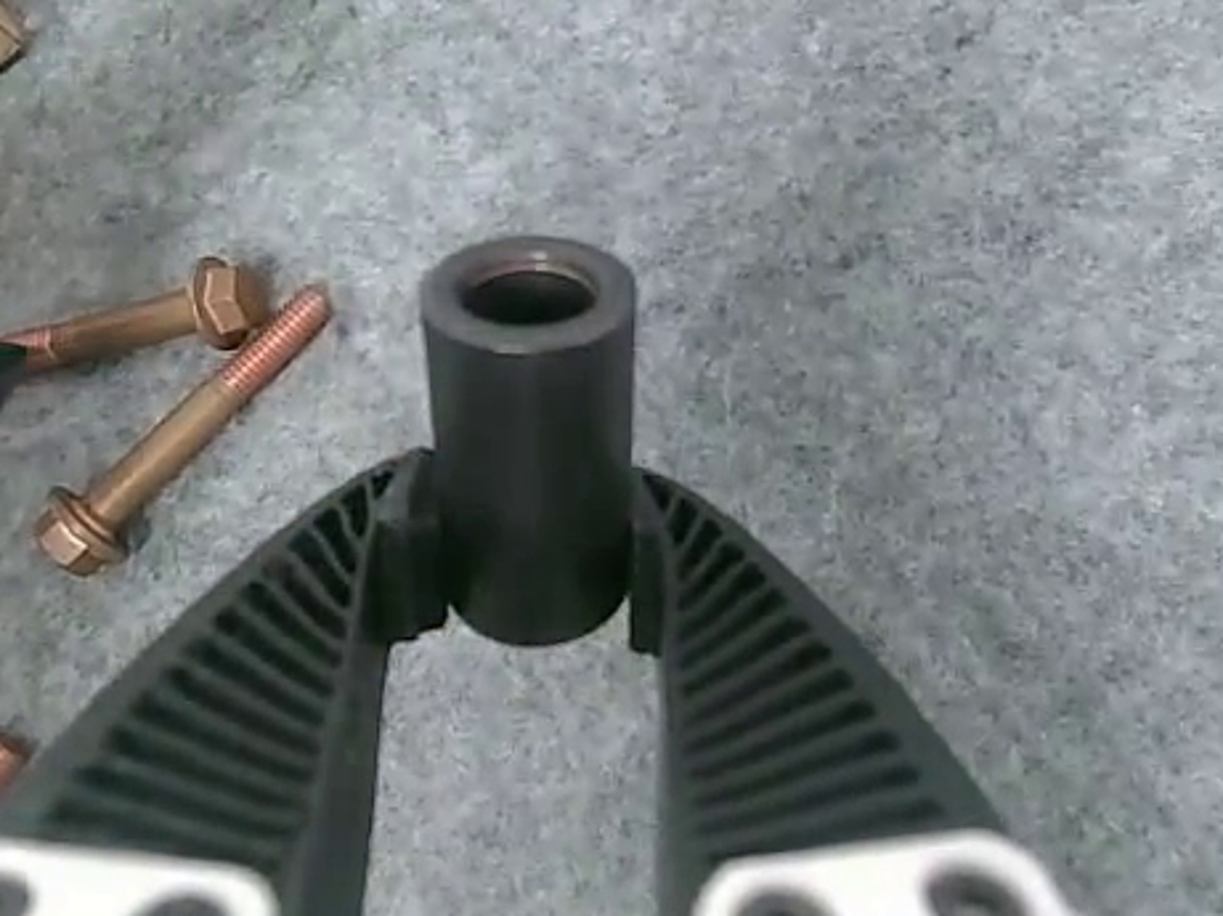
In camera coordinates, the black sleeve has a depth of 4 in.
